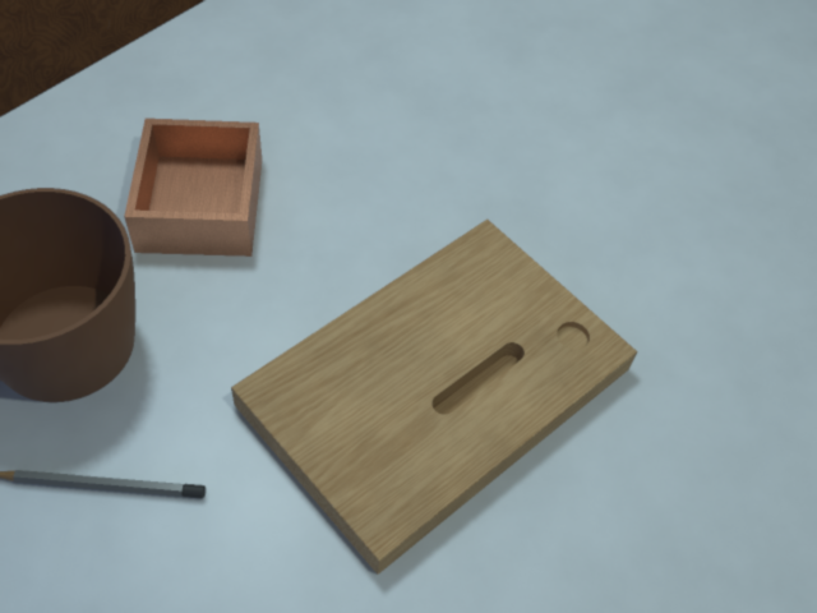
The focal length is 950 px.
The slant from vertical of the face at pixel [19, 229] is 7 deg.
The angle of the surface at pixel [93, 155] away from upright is 90 deg.
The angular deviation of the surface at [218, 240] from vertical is 0 deg.
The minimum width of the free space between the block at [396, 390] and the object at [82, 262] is 7 centimetres.
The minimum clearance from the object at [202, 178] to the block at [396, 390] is 9 centimetres.
